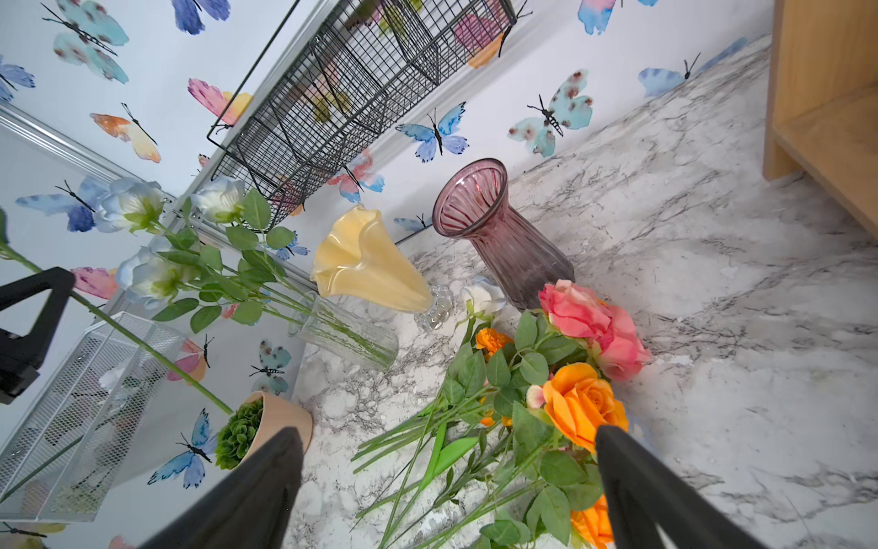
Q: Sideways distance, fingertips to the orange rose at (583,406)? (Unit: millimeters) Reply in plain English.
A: The lateral move that lines the hand up with the orange rose at (583,406) is 124 millimeters right.
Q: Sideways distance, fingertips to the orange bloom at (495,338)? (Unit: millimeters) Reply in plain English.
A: The lateral move that lines the hand up with the orange bloom at (495,338) is 75 millimeters right.
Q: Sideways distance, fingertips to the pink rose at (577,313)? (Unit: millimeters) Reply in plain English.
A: The lateral move that lines the hand up with the pink rose at (577,313) is 144 millimeters right.
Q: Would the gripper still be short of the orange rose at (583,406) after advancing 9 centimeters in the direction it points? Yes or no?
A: Yes.
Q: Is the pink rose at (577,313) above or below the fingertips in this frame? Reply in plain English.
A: In the frame, the pink rose at (577,313) is above the fingertips.
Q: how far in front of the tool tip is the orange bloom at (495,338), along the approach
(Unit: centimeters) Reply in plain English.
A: Along where the gripper points, the separation between its tips and the orange bloom at (495,338) is 29.7 centimeters.
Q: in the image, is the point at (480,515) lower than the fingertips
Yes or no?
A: Yes.
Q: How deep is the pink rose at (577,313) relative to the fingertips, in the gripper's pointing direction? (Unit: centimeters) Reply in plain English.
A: The approach depth from the fingertips to the pink rose at (577,313) is about 21.6 centimeters.
